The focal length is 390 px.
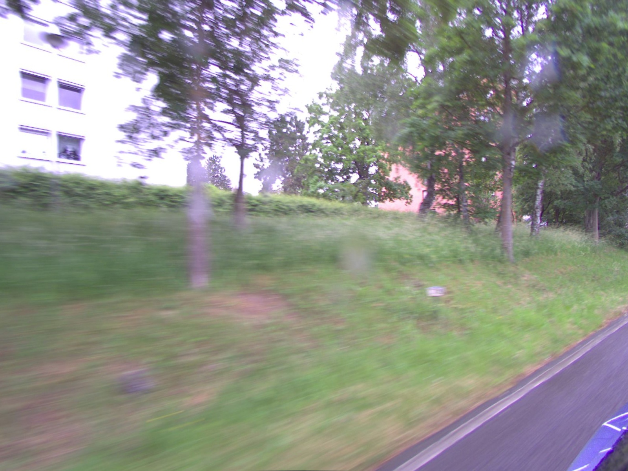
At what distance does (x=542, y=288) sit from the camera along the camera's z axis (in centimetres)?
1052

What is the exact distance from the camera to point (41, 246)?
4.86 metres

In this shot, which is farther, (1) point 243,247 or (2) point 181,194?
(2) point 181,194

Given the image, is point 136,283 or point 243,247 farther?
point 243,247

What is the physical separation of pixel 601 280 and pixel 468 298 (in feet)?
22.7

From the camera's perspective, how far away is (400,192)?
3449cm

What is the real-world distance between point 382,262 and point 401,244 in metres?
0.73

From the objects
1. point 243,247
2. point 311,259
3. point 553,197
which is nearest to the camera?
point 243,247

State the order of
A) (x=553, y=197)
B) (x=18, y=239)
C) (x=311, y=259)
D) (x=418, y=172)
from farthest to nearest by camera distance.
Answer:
(x=553, y=197), (x=418, y=172), (x=311, y=259), (x=18, y=239)

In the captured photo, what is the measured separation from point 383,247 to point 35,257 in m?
6.57

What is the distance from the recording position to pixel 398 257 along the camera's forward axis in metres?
8.91

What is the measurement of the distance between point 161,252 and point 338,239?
409 centimetres

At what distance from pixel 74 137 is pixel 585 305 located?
22.9m

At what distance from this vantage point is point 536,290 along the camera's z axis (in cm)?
1017

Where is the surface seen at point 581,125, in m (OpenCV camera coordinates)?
(7.90, -3.13, 11.71)

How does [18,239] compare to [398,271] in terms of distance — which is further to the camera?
[398,271]

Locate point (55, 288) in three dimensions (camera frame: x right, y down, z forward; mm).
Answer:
(-2989, 590, 4422)

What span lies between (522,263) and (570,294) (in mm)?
2730

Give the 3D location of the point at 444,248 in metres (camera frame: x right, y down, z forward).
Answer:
(3.34, 0.33, 10.11)

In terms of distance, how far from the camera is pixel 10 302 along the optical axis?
4.10 metres

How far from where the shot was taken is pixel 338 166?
107 feet

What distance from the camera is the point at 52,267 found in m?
4.63

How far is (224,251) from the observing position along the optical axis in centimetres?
629
